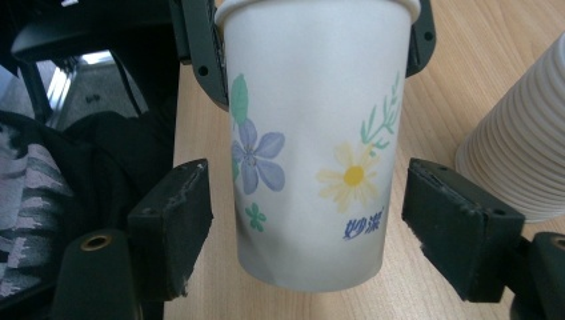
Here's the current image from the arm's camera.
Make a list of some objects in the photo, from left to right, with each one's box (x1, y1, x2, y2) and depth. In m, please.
black office chair: [12, 0, 180, 113]; 0.362 m
stack of paper cups: [456, 33, 565, 221]; 0.156 m

